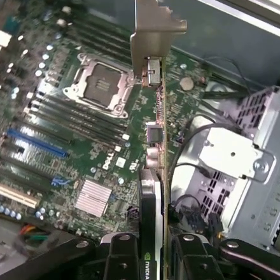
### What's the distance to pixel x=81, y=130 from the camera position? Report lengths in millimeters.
370

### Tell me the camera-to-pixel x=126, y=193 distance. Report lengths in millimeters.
372

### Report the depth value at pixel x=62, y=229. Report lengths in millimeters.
365

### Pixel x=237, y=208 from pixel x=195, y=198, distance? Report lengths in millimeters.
74

